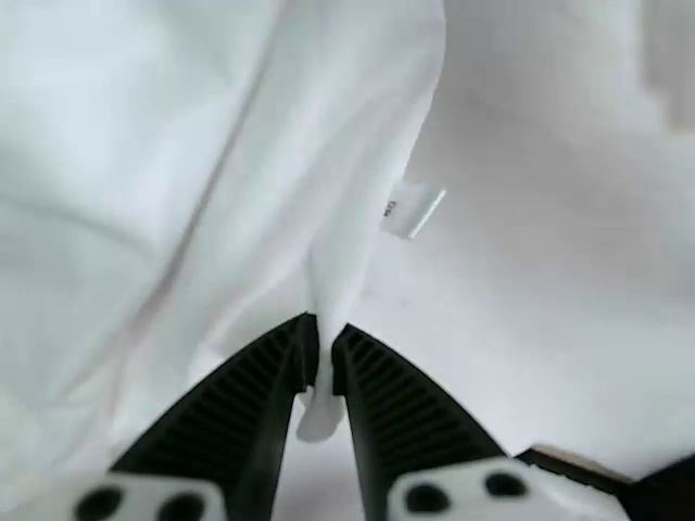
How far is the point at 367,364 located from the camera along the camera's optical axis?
0.343 ft

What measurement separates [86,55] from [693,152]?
0.21m

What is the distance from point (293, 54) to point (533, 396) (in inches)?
6.70

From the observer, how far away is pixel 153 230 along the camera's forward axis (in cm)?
16.5

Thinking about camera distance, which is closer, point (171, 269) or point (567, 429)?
point (171, 269)

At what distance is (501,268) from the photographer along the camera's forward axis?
19.3 centimetres

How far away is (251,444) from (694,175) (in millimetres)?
181

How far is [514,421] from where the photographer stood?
0.726 feet

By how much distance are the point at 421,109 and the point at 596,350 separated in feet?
0.41

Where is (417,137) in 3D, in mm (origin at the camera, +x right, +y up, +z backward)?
(23, 41, -164)

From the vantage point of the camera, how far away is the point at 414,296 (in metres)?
0.20

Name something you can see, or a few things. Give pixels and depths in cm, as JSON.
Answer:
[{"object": "white shirt", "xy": [163, 163], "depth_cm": 15.8}, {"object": "small sewn label", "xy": [414, 207], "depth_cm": 18.3}]

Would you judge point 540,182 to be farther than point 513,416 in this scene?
No

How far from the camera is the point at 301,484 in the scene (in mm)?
239

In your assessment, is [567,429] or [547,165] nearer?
[547,165]

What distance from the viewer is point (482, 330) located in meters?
0.20

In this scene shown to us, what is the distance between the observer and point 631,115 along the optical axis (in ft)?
0.55

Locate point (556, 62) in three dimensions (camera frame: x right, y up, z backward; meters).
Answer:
(0.069, 0.065, -0.162)
